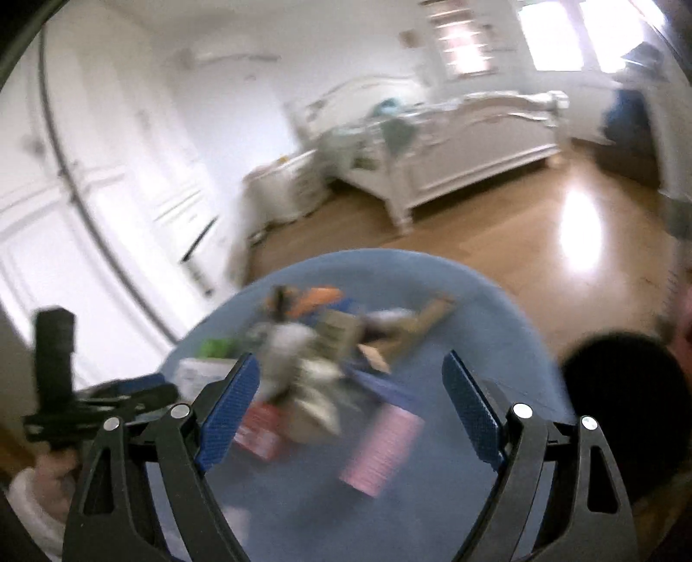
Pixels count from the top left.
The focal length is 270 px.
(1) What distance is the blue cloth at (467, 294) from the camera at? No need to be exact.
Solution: 0.28 m
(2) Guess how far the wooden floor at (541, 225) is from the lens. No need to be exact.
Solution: 1.22 m
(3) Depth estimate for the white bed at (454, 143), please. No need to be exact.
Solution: 1.43 m
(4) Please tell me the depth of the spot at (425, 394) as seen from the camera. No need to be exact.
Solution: 0.22 m
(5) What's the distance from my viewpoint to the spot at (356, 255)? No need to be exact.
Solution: 0.44 m
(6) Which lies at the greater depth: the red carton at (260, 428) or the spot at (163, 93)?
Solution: The spot at (163, 93)
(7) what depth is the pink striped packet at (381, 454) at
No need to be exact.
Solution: 0.18 m
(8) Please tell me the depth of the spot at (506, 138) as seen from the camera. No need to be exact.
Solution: 1.50 m
